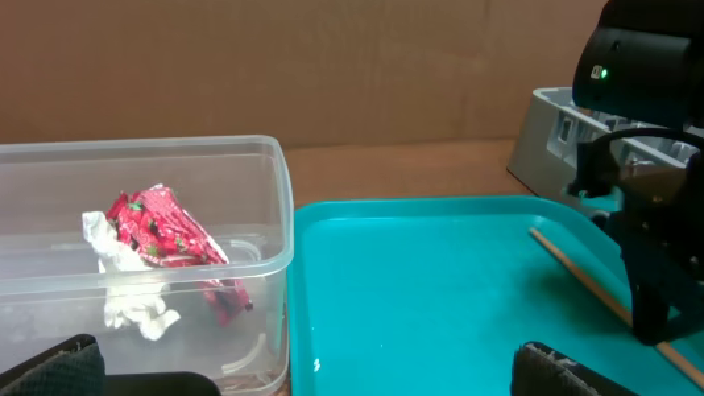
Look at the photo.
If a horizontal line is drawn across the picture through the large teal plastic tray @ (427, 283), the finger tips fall below it.
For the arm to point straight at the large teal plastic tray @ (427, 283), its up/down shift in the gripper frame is 14 centimeters down.
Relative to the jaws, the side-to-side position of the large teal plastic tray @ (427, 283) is 10 centimeters right.
